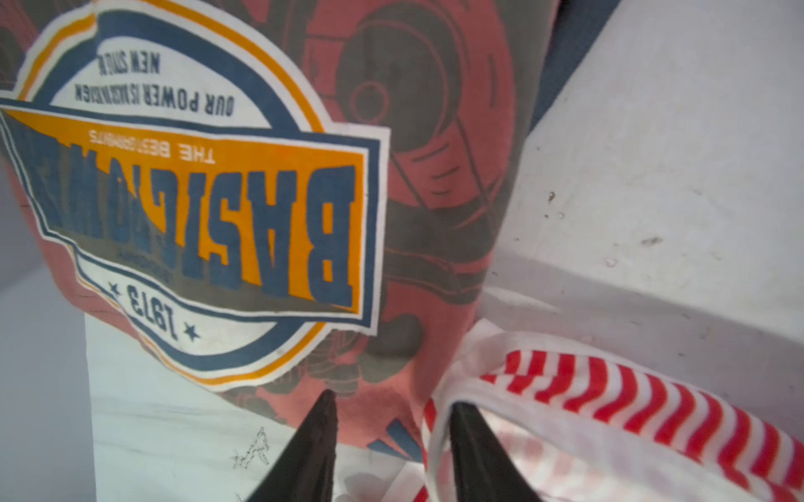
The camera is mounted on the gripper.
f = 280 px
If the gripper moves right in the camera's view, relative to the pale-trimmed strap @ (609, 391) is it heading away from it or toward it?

toward it

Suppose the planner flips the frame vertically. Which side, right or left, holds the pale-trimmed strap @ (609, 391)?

right

